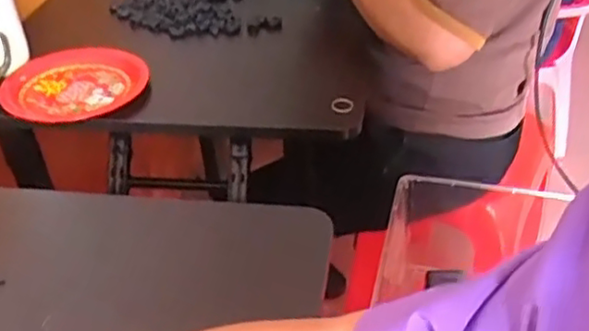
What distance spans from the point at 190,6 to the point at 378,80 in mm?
287

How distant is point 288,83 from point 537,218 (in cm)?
48.7

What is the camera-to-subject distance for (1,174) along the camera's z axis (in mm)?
827

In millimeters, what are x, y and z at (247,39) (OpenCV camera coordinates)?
(-66, -177, 952)

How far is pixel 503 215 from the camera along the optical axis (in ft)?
3.644

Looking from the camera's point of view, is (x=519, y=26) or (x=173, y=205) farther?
(x=519, y=26)

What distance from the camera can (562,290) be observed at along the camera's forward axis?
25.1 cm

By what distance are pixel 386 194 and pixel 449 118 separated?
6.18 inches

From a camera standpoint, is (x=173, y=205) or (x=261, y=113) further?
(x=261, y=113)

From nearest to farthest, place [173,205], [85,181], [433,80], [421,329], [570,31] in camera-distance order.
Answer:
1. [421,329]
2. [173,205]
3. [433,80]
4. [85,181]
5. [570,31]

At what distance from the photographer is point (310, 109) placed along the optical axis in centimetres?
99.2

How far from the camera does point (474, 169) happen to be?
1.006 meters

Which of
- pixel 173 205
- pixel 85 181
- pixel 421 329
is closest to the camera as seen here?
pixel 421 329

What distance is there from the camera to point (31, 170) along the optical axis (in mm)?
841

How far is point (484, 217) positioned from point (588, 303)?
0.901 m

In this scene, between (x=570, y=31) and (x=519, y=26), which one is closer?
(x=519, y=26)

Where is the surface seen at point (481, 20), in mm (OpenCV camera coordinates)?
(240, -185, 856)

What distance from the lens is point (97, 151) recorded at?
46.66 inches

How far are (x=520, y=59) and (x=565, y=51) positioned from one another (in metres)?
0.977

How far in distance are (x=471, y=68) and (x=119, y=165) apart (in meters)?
0.502

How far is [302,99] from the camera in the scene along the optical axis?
0.988 meters

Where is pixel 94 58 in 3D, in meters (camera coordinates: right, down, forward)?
(-0.255, -0.136, 0.870)

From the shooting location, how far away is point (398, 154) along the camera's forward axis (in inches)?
38.39
